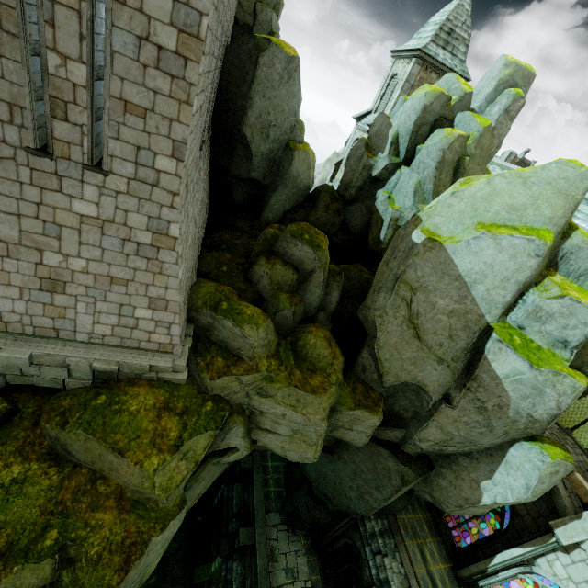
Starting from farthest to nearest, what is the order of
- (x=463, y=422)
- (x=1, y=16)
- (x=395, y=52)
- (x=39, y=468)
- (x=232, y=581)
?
1. (x=395, y=52)
2. (x=232, y=581)
3. (x=463, y=422)
4. (x=39, y=468)
5. (x=1, y=16)

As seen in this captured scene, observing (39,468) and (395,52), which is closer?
(39,468)

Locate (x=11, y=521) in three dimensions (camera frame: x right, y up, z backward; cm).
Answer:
(-568, -457, -591)

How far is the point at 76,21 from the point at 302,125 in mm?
12834

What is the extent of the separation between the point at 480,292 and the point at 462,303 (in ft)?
2.08

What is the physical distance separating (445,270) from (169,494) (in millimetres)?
10285

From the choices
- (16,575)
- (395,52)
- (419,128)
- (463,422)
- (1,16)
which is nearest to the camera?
(1,16)

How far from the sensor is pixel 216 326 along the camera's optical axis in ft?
32.5

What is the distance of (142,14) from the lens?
4.90 meters

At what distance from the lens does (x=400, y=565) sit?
14602mm

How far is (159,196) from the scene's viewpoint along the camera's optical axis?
263 inches

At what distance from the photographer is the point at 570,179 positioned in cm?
893

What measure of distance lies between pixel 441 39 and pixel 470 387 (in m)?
29.1

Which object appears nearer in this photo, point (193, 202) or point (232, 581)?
point (193, 202)

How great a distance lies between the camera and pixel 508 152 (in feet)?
102

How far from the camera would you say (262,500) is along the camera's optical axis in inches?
795

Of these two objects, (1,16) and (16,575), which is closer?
(1,16)

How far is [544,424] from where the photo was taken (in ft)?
30.1

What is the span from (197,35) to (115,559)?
10.3 meters

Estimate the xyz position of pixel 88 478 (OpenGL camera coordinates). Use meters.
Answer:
(-4.85, -4.35, -6.94)

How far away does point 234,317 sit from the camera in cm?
974

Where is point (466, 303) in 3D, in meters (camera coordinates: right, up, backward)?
(5.73, -0.32, -9.78)

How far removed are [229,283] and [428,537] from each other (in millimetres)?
16962
